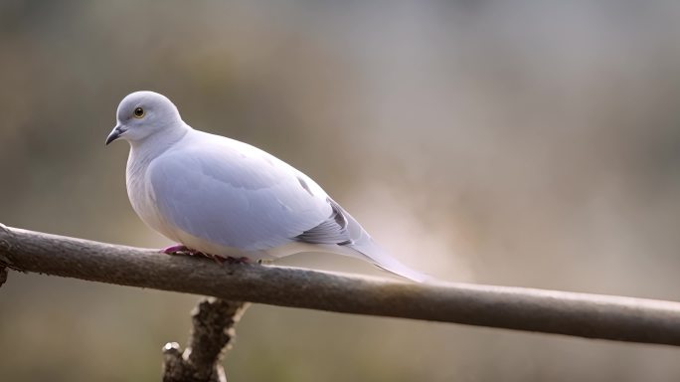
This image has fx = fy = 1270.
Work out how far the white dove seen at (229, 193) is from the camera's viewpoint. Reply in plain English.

Approximately 99.3 cm.

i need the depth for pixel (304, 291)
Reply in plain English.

Somewhere near 96.1 cm.

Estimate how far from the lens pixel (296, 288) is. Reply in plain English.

It's about 96.2 cm away.

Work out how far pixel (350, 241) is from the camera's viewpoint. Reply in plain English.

It's about 99.8 cm away.

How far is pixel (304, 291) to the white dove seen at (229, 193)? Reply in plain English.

10.1 cm

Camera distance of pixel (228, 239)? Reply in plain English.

Looks like 98.3 cm.

